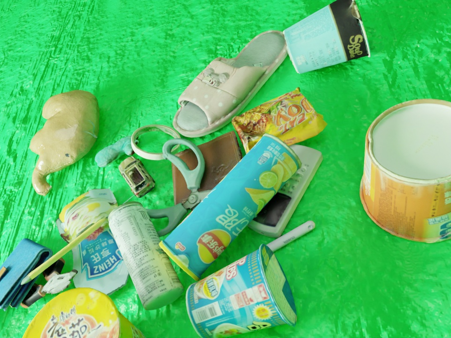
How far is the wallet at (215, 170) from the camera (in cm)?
68.2
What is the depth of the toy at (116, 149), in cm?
77.9
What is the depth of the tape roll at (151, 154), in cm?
74.8
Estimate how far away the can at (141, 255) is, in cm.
60.0
